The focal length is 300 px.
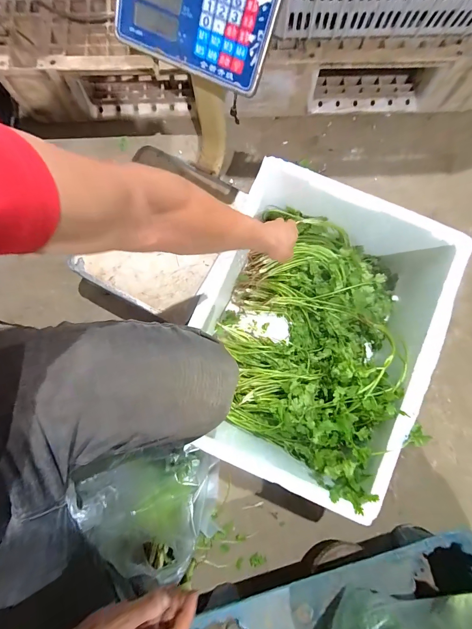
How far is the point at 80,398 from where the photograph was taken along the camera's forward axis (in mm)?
327

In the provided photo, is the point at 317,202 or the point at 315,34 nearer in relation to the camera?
the point at 317,202

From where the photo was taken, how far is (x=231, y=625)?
607 mm

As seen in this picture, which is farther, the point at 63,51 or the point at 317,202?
the point at 63,51

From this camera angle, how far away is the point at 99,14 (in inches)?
27.20

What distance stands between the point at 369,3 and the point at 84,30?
60.3 cm

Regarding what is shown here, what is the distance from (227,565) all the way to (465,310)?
798 millimetres

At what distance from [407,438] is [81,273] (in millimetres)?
692

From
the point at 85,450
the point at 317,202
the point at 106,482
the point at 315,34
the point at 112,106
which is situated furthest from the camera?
the point at 112,106

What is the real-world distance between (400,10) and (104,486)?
103.6cm

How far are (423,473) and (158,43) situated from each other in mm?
978

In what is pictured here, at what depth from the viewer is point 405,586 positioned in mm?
486

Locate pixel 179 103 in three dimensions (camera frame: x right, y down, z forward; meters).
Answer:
(-0.144, -0.547, 0.792)

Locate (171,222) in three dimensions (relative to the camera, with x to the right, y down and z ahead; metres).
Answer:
(-0.072, -0.103, 0.343)

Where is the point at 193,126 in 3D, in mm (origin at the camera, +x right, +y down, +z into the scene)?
(-111, -497, 807)

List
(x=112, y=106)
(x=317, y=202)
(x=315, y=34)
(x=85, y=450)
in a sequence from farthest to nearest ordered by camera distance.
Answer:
(x=112, y=106)
(x=315, y=34)
(x=317, y=202)
(x=85, y=450)

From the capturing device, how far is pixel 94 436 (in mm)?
362

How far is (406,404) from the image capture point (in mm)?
479

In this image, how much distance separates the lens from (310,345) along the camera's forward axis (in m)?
0.66

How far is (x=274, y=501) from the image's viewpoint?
656mm

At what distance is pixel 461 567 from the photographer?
0.53m

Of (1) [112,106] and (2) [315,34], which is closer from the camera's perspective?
(2) [315,34]

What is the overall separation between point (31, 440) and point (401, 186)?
36.12 inches
